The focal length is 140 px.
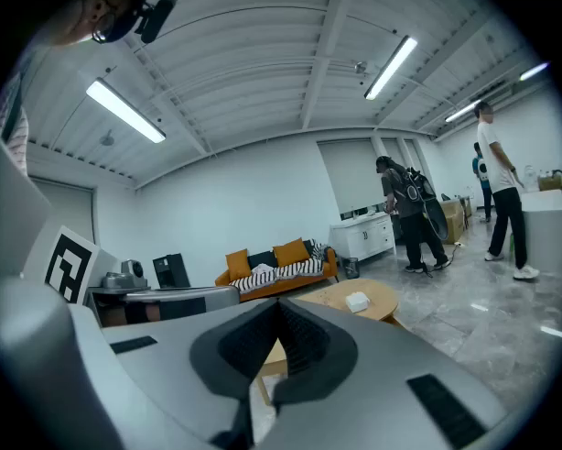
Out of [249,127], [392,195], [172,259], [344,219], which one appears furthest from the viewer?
[344,219]

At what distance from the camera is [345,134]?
2586 mm

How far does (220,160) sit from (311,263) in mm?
2411

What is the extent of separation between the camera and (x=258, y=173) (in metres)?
2.403

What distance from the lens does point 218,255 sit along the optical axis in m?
2.288

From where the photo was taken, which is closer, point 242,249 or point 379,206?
point 242,249

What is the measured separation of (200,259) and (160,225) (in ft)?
3.674

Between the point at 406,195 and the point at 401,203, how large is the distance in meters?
0.120

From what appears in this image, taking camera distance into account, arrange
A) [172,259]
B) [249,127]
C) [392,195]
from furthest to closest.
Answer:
[249,127], [172,259], [392,195]

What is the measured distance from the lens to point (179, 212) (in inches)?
89.57

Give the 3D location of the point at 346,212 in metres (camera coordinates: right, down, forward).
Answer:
(1.319, -0.265, 2.634)

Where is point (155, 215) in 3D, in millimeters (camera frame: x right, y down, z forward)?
(-2547, -212, 2232)

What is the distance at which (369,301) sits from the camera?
631 mm

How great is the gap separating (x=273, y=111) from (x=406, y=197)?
91.56 inches

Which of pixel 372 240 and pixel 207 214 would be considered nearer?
pixel 372 240

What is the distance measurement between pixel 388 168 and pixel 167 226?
12.178 feet

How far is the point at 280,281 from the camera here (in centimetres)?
168.8

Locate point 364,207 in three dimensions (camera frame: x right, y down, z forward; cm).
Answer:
(177.4, -38.1, 266.8)

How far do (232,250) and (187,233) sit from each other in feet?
3.102

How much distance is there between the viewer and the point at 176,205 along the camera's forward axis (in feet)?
7.464

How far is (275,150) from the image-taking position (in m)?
2.446

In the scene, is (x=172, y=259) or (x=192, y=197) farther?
(x=192, y=197)

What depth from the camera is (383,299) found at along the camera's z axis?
0.602 meters
